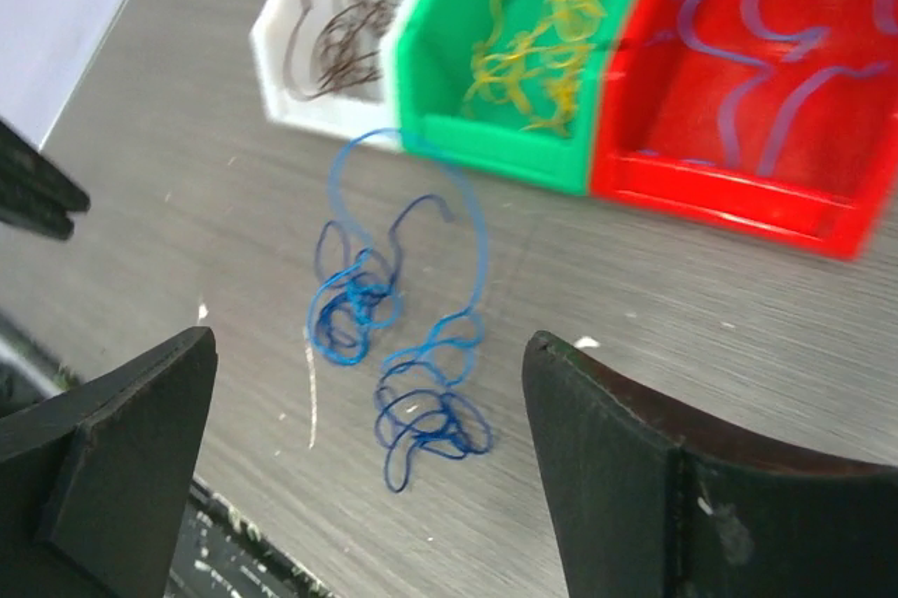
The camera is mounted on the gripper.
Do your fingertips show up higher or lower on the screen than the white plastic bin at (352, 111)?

Lower.

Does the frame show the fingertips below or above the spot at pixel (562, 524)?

Above.

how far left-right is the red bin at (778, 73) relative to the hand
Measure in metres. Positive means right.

0.216

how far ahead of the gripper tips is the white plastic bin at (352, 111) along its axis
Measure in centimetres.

25.2

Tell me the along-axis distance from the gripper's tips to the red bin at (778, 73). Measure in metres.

0.200

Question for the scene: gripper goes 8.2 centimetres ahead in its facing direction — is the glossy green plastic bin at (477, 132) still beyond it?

Yes.

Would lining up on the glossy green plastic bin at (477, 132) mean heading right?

Yes.

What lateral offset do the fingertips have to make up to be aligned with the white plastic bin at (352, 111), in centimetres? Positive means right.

-1.2

